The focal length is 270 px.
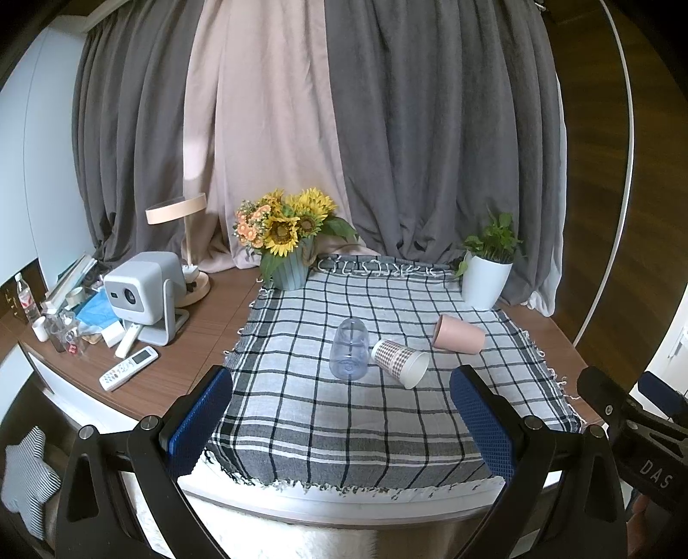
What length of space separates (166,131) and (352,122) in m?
0.60

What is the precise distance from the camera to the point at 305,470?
1.144 feet

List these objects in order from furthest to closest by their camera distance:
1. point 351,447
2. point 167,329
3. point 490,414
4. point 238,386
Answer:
point 167,329
point 238,386
point 351,447
point 490,414

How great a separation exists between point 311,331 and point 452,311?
0.38 m

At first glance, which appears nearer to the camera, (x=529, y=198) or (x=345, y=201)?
(x=529, y=198)

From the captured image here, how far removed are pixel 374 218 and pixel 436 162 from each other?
0.26 metres

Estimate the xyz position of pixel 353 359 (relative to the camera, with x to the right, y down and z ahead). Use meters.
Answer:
(0.025, 0.133, 0.510)

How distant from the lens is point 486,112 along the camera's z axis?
52.9 cm

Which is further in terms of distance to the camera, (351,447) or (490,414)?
(351,447)

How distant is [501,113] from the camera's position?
1.620 feet

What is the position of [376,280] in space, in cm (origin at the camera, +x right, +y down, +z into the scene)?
(10.8, -3.5, 80.8)

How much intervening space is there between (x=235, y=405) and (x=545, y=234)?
86.2cm

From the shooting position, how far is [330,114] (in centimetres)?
64.9

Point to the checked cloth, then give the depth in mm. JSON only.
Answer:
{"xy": [336, 430], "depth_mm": 373}

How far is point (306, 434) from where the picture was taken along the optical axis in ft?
1.20

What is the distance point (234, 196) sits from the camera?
0.70 m

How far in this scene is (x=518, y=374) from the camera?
45.9cm

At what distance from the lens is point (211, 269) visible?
83.5 centimetres
